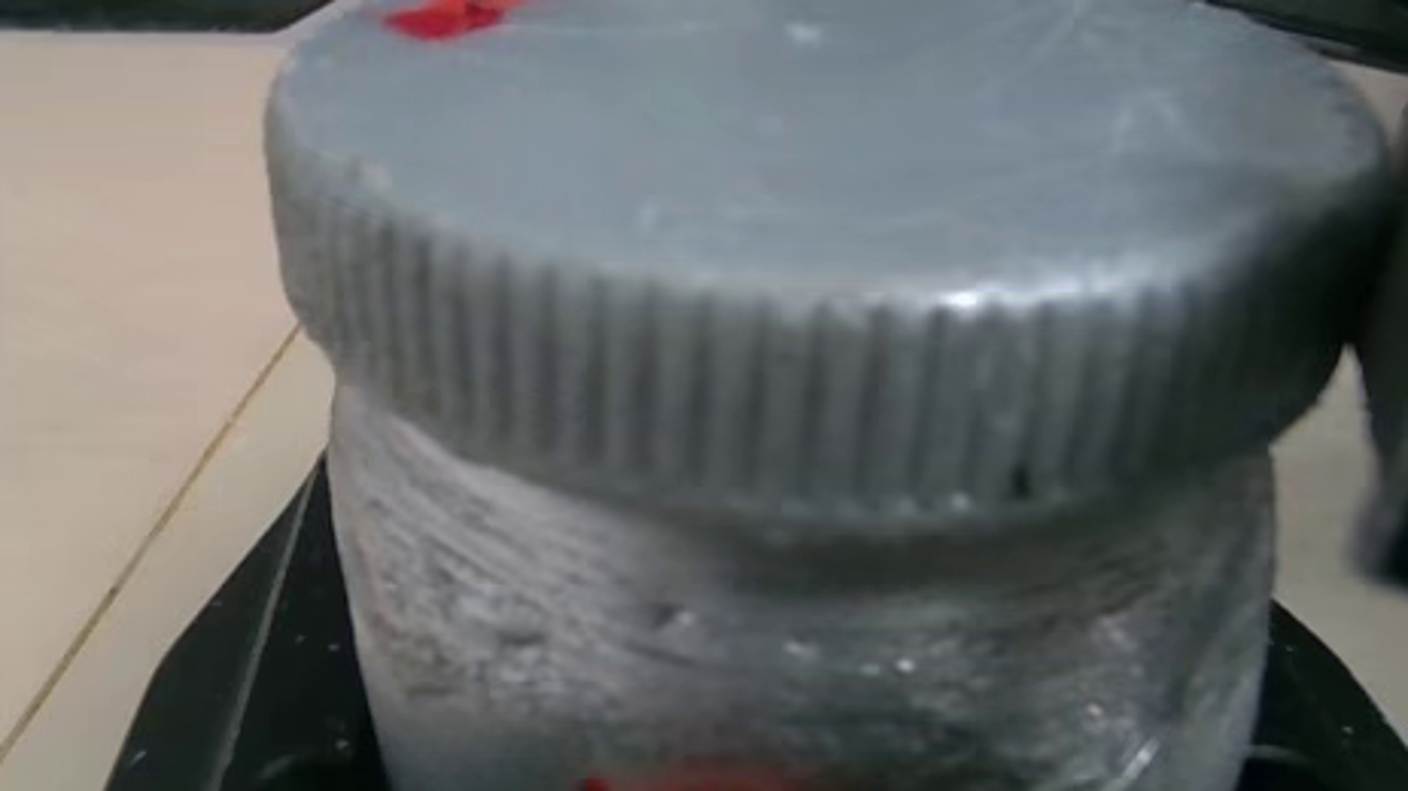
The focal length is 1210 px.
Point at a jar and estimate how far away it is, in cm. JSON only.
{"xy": [895, 606], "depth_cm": 5.1}
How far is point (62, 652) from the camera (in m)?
0.284
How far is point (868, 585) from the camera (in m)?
0.051
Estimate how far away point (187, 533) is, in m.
0.316
